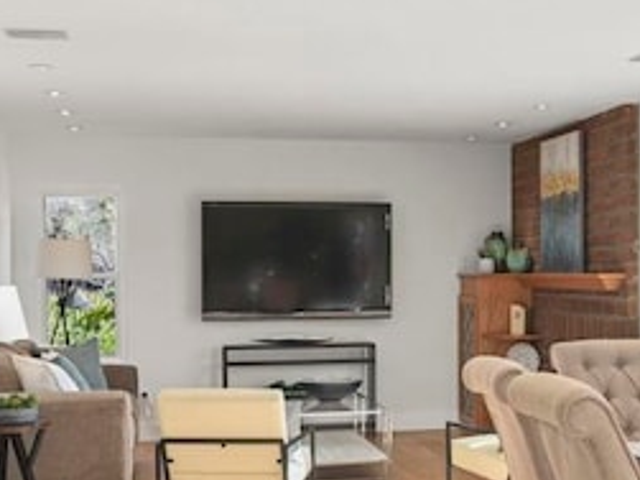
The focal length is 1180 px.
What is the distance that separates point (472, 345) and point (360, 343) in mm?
921

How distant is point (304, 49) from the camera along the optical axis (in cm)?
562

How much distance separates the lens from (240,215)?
933cm

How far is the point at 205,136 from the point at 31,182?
4.46 feet

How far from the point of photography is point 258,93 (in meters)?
7.01

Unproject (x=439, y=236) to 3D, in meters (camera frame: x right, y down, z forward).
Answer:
(1.00, -0.03, 9.74)

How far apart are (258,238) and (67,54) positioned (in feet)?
12.2

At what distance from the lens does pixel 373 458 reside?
6769mm

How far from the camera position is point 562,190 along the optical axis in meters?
8.53

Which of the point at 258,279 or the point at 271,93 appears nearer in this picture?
the point at 271,93

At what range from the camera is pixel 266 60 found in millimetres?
5896

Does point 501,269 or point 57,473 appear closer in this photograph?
point 57,473

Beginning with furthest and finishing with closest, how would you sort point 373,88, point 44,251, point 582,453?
point 44,251, point 373,88, point 582,453

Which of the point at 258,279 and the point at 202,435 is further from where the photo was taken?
the point at 258,279

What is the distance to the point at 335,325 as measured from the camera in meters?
9.59

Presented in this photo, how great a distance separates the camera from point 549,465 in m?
2.82

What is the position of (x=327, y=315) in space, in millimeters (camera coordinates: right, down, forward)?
(66, 606, 9472)

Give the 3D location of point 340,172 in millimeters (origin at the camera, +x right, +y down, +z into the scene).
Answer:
(171, -545, 9606)

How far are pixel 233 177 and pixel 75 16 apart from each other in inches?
180

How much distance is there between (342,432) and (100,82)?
2.66m

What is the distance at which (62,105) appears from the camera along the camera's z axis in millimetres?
7632

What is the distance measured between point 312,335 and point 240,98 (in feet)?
9.41

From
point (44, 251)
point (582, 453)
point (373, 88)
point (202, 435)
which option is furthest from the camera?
point (44, 251)
